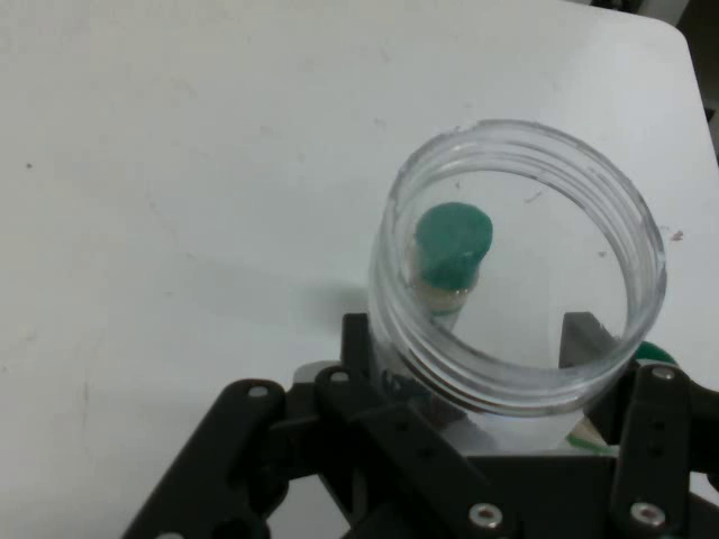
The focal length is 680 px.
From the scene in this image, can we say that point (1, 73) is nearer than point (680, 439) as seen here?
No

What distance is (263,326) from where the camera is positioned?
391mm

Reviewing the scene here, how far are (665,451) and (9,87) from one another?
1.658ft

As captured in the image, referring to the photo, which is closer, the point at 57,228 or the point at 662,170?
the point at 57,228

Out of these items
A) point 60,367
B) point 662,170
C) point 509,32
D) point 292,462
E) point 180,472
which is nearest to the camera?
point 180,472

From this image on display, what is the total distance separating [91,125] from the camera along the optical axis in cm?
47.3

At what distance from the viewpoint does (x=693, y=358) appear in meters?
0.409

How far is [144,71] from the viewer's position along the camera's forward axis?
51.2cm

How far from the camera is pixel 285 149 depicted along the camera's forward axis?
47.7 centimetres

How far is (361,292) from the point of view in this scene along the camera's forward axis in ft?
1.352

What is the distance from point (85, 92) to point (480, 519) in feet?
1.577

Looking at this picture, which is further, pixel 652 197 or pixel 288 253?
pixel 652 197

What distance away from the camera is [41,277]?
1.297 ft

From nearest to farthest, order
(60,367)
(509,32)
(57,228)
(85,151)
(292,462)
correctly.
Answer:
(292,462) → (60,367) → (57,228) → (85,151) → (509,32)

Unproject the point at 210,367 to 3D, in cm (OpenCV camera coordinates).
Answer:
(-8.2, 5.4, 37.3)

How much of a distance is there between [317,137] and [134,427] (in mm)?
239

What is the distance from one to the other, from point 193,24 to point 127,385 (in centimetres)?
32.2

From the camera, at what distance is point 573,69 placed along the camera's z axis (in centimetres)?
56.8

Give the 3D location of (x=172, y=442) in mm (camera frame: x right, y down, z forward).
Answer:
(-95, 88, 346)

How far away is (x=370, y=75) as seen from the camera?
534 millimetres

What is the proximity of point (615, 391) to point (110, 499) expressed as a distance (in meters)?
0.259

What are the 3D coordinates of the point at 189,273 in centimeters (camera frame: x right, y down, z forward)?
(-10.3, 0.3, 40.8)

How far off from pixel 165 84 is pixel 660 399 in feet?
1.482
